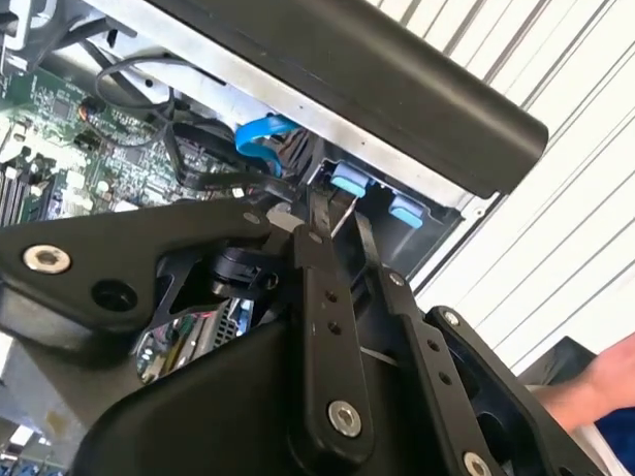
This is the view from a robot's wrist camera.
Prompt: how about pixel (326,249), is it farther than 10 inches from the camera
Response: No.

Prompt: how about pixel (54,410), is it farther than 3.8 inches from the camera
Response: No.

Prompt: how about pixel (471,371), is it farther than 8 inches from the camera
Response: No.

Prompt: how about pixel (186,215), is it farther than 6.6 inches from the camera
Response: No.

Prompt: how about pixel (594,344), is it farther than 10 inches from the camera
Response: Yes.

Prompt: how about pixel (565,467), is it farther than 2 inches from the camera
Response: Yes.

